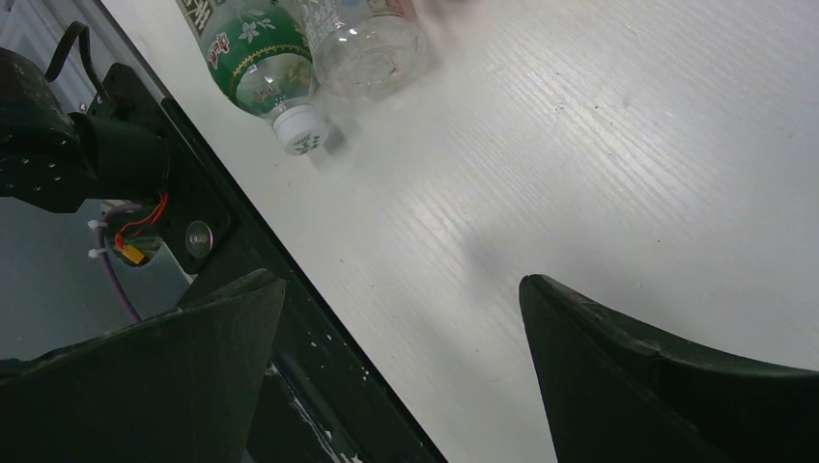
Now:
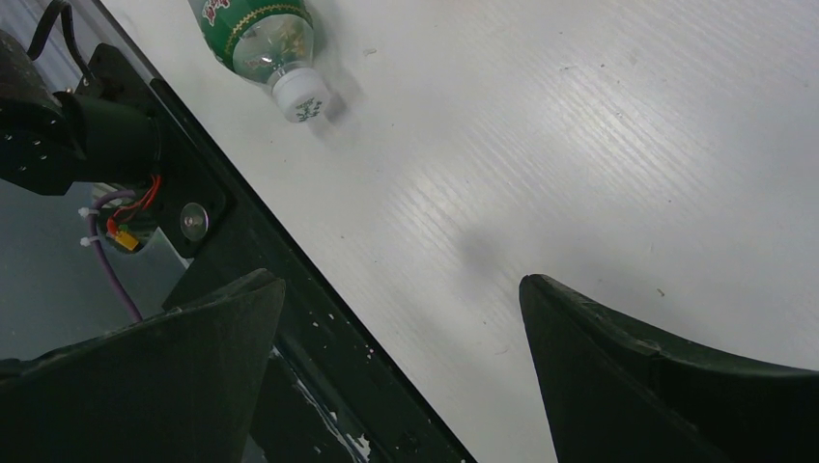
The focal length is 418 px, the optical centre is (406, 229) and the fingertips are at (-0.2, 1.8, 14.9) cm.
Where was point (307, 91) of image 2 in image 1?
[305, 128]
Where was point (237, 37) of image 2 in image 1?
[237, 79]
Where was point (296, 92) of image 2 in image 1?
[295, 129]
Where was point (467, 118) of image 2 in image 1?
[464, 152]
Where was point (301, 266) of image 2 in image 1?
[301, 287]
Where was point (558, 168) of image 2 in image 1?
[552, 203]
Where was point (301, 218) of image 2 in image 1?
[302, 242]
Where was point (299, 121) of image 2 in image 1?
[300, 153]
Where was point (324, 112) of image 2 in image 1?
[323, 144]
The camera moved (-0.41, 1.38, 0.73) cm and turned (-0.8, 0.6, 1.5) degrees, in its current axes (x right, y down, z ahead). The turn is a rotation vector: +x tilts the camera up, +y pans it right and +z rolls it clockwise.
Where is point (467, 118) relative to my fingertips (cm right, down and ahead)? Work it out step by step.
Match in image 1: (464, 152)
Lens distortion: small
Without the rotation = (464, 152) rotated by (0.8, -0.6, -1.5) degrees = (458, 145)
Parallax in y = 145 - 118 = 27 px
Pixels from centre = 145 - 229 = -84 px
Depth = (focal length * move down - pixels from centre * move ahead) / parallax = (418 * 1.38 - (-84) * 0.73) / 27 = (576.84 - (-61.32)) / 27 = 638.16 / 27 = 23.6 cm
Right of the camera = (x - centre x) * depth / focal length = (467 - 406) * 23.6 / 418 = 3.4 cm
Down from the camera = (y - centre y) * depth / focal length = (118 - 229) * 23.6 / 418 = -6.3 cm
Offset = (right, down, depth) - fingertips = (3.4, -6.3, 23.6) - (-0.2, 1.8, 14.9) = (3.6, -8.1, 8.7) cm
Between the fingers? no
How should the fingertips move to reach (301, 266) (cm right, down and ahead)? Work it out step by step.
Match in image 1: (301, 287)
Lens distortion: small
Without the rotation = (301, 287) rotated by (0.8, -0.6, -1.5) degrees = (298, 284)
Parallax in y = 284 - 266 = 18 px
Pixels from centre = 284 - 229 = 55 px
Depth = (focal length * move down - pixels from centre * move ahead) / parallax = (418 * 1.38 - 55 * 0.73) / 18 = (576.84 - 40.15) / 18 = 536.69 / 18 = 29.8 cm
Right of the camera = (x - centre x) * depth / focal length = (301 - 406) * 29.8 / 418 = -7.5 cm
Down from the camera = (y - centre y) * depth / focal length = (266 - 229) * 29.8 / 418 = 2.6 cm
Offset = (right, down, depth) - fingertips = (-7.5, 2.6, 29.8) - (-0.2, 1.8, 14.9) = (-7.3, 0.8, 14.9) cm
Between the fingers? no
